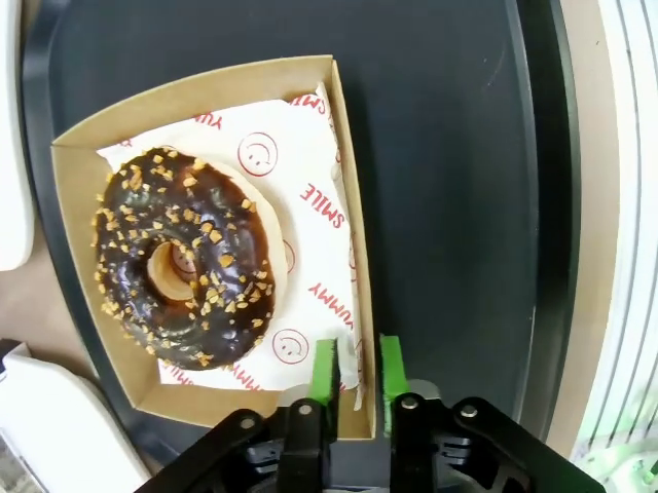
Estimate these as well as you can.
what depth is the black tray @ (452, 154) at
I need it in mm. Roughly 136 mm.
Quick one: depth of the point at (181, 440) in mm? Roughly 220 mm from the viewpoint.
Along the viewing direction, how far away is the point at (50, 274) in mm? It's roughly 202 mm from the lens.
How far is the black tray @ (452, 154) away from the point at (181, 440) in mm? Best guess: 239 mm.
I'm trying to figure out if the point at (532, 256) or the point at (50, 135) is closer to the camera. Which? Should be the point at (532, 256).
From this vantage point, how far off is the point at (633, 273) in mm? Depth: 221 mm.
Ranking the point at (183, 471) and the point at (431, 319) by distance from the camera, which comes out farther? Looks like the point at (431, 319).
